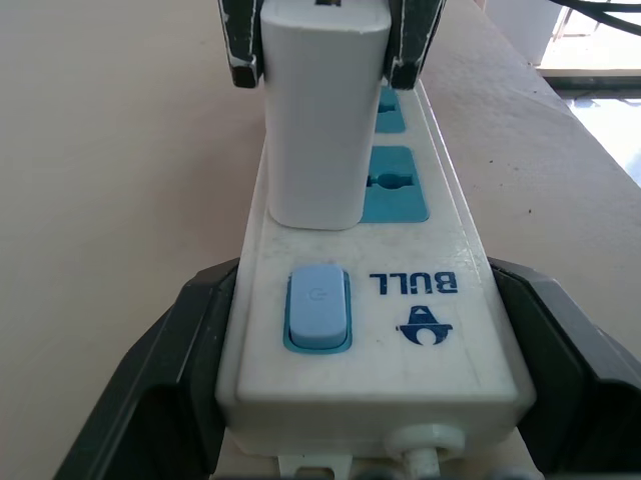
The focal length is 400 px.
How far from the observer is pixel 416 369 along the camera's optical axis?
0.072 m

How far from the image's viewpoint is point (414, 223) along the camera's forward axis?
0.328 ft

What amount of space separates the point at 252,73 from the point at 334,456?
0.263 feet

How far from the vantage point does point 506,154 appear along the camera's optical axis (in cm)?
17.1

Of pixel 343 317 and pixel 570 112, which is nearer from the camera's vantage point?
pixel 343 317

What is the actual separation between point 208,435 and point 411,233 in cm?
6.2

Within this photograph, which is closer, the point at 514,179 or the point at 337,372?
the point at 337,372

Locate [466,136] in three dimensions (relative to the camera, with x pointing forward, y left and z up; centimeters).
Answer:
(18.1, -6.7, 4.9)

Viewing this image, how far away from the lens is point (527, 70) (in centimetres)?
22.2

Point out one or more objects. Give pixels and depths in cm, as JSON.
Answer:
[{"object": "white charger", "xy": [324, 110], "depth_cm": 7.9}, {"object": "switch", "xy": [316, 307], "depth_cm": 7.8}]

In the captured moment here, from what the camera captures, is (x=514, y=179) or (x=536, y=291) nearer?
(x=536, y=291)

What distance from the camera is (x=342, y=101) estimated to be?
0.255 ft

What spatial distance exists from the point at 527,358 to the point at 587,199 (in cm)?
10.5

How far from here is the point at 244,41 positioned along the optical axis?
7.1cm

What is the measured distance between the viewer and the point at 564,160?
6.54 inches

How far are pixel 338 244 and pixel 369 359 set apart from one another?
31mm

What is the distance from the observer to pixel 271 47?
71 mm

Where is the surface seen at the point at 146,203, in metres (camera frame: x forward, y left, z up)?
(0.151, 0.066, 0.015)
